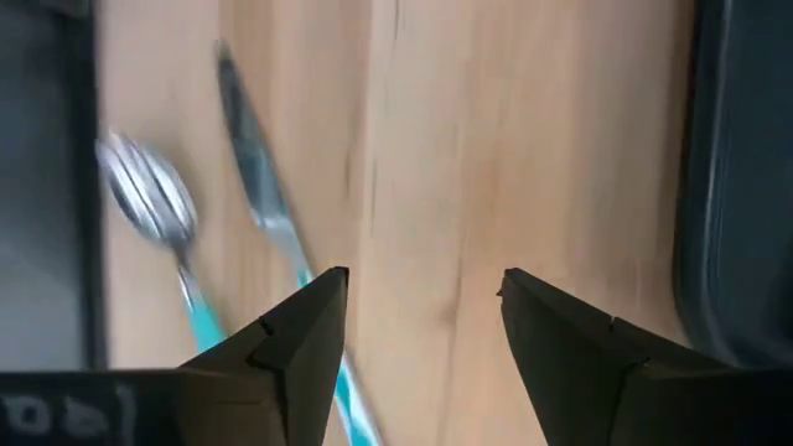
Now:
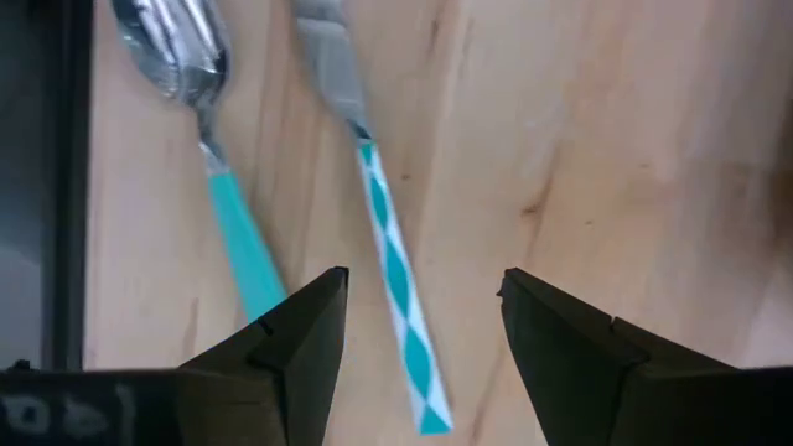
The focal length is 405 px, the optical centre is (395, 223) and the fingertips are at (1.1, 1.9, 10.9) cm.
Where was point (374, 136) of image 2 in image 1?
[308, 260]
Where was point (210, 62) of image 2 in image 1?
[178, 210]
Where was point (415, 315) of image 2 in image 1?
[357, 409]
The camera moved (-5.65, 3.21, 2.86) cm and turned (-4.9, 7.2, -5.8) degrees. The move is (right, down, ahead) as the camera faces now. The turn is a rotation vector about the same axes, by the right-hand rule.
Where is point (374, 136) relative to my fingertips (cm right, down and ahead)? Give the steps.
Same point in image 1: (308, 260)
Lens distortion: small
Corrected for the turn = (308, 260) rotated by (4.9, -7.2, 5.8) degrees = (252, 214)
Shift in x = 252 − 374 = -122 px
Pixels from centre = 252 − 395 = -143 px
Depth = (focal length × move right − pixels from centre × move ahead) / shift = (405 × (-5.65) − (-143) × 2.86) / (-122) = (-2288.25 − (-408.98)) / (-122) = -1879.27 / (-122) = 15.4 cm
Right of the camera = (x − centre x) × depth / focal length = (374 − 395) × 15.4 / 405 = -0.8 cm
Down from the camera = (y − centre y) × depth / focal length = (136 − 223) × 15.4 / 405 = -3.3 cm
From the fingertips = (right, down, depth) − fingertips = (-0.8, -3.3, 15.4) − (1.1, 1.9, 10.9) = (-1.9, -5.2, 4.5) cm
Would the fingertips close on that exact spot? no
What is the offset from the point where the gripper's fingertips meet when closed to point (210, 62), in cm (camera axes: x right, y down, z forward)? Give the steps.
Same point in image 1: (178, 210)
Lens distortion: small
Corrected for the turn = (178, 210) rotated by (4.9, -7.2, 5.8) degrees = (110, 146)
Shift in x = 110 − 210 = -100 px
Pixels from centre = 110 − 395 = -285 px
Depth = (focal length × move right − pixels from centre × move ahead) / shift = (405 × (-5.65) − (-285) × 2.86) / (-100) = (-2288.25 − (-815.1)) / (-100) = -1473.15 / (-100) = 14.7 cm
Right of the camera = (x − centre x) × depth / focal length = (210 − 395) × 14.7 / 405 = -6.7 cm
Down from the camera = (y − centre y) × depth / focal length = (62 − 223) × 14.7 / 405 = -5.8 cm
From the fingertips = (right, down, depth) − fingertips = (-6.7, -5.8, 14.7) − (1.1, 1.9, 10.9) = (-7.8, -7.7, 3.8) cm
Would the fingertips close on that exact spot? no
